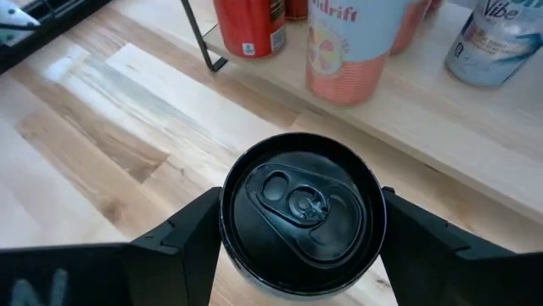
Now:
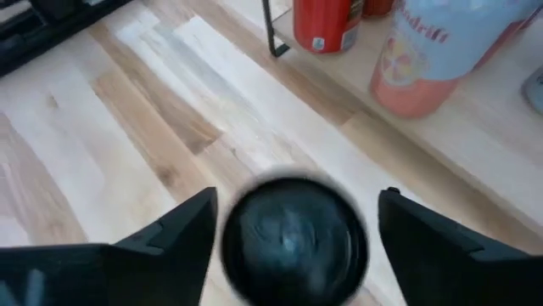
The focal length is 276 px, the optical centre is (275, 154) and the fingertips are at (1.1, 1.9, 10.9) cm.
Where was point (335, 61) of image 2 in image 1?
[270, 65]
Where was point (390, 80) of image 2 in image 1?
[320, 69]
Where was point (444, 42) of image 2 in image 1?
[356, 20]
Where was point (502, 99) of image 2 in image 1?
[430, 74]
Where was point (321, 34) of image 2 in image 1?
[248, 39]
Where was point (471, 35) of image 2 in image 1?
[378, 9]
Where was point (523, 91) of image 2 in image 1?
[446, 65]
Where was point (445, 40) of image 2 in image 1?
[356, 17]
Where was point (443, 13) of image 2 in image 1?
out of view
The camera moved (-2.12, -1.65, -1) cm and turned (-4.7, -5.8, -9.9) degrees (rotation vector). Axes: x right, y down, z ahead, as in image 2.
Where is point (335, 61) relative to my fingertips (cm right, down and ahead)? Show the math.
In image 1: (270, 65)
Lens distortion: small
Without the rotation = (270, 65) rotated by (4.7, 5.8, 9.9) degrees = (316, 42)
Parallax in x = 316 - 335 = -19 px
Pixels from centre = 316 - 275 = 41 px
Depth = (focal length · move right - pixels from centre · move ahead) / parallax = (276 · (-2.12) - 41 · (-1)) / (-19) = (-585.12 - (-41)) / (-19) = -544.12 / (-19) = 28.6 cm
Right of the camera = (x - centre x) · depth / focal length = (335 - 275) · 28.6 / 276 = 6.2 cm
Down from the camera = (y - centre y) · depth / focal length = (61 - 154) · 28.6 / 276 = -9.6 cm
From the fingertips = (right, down, depth) - fingertips = (6.2, -9.6, 28.6) - (1.1, 1.9, 10.9) = (5.1, -11.5, 17.7) cm
Between the fingers? no
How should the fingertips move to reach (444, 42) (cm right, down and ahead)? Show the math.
In image 1: (356, 20)
Lens distortion: small
Without the rotation = (356, 20) rotated by (4.7, 5.8, 9.9) degrees = (418, 5)
Parallax in y = 5 - 42 = -37 px
Pixels from centre = 5 - 154 = -149 px
Depth = (focal length · move down - pixels from centre · move ahead) / parallax = (276 · (-1.65) - (-149) · (-1)) / (-37) = (-455.4 - 149) / (-37) = -604.4 / (-37) = 16.3 cm
Right of the camera = (x - centre x) · depth / focal length = (444 - 275) · 16.3 / 276 = 10.0 cm
Down from the camera = (y - centre y) · depth / focal length = (42 - 154) · 16.3 / 276 = -6.6 cm
From the fingertips = (right, down, depth) - fingertips = (10.0, -6.6, 16.3) - (1.1, 1.9, 10.9) = (8.9, -8.5, 5.4) cm
Between the fingers? no
